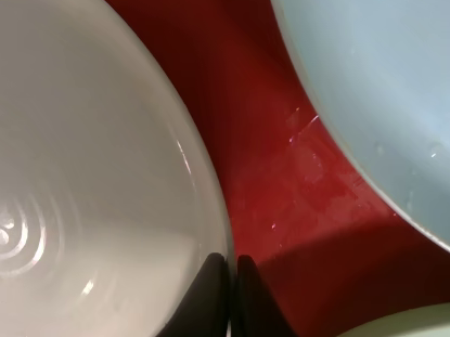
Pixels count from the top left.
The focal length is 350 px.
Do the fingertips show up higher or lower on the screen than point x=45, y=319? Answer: higher
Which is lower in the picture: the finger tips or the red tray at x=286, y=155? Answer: the finger tips
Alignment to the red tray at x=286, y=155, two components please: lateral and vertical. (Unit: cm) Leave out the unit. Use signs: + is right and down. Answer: (+1.7, -2.6)
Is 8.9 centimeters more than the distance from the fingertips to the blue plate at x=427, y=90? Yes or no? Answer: yes
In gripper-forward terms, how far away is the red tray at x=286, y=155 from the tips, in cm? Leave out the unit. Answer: 1.8
